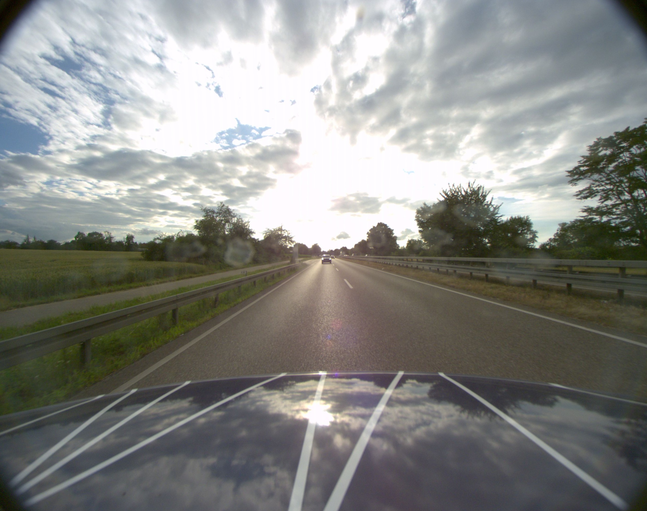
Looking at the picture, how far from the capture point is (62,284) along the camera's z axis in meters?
10.6

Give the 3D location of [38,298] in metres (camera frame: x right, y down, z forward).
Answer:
(-12.18, 1.72, 9.65)

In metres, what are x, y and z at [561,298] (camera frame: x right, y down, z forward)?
(8.32, 1.41, 7.98)

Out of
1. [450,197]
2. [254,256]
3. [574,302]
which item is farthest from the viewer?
[254,256]

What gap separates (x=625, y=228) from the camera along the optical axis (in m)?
15.9

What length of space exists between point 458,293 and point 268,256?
43718 millimetres

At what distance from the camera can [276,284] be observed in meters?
13.2

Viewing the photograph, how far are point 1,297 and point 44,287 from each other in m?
1.37

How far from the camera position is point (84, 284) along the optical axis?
11.5m

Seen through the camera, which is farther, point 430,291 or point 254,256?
point 254,256

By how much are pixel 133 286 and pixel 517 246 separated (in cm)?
6099

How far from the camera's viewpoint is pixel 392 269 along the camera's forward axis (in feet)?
68.4

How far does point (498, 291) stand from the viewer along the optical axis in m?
8.83

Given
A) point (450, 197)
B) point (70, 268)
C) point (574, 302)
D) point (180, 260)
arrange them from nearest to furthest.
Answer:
point (574, 302) → point (70, 268) → point (180, 260) → point (450, 197)

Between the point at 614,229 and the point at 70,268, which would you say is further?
the point at 614,229

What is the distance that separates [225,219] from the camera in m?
39.9

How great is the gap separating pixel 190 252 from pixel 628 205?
123 ft

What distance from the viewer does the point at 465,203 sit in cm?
3470

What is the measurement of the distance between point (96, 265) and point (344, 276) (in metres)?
18.0

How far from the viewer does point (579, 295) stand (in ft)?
26.7

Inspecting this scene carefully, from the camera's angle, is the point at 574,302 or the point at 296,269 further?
the point at 296,269

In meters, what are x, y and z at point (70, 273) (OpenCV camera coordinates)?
(-13.27, 0.80, 11.86)

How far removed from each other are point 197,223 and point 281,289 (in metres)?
22.2
